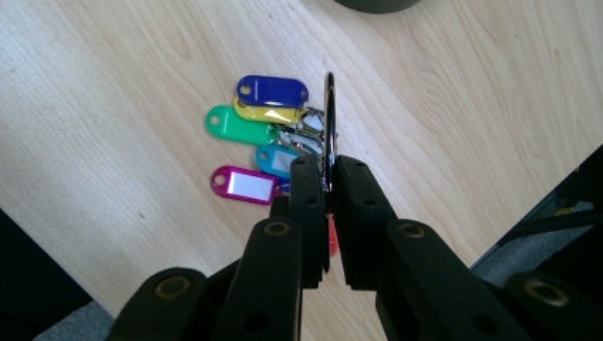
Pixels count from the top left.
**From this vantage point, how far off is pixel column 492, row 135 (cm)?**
Roughly 28 cm from the viewpoint.

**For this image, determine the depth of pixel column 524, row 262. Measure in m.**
Its depth is about 1.22 m.

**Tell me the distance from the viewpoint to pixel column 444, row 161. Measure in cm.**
It's 26 cm away.

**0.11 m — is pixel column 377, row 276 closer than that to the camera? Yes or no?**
yes

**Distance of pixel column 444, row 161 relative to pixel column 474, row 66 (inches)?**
My estimate is 3 in.

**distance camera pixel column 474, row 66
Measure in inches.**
That's 10 in.

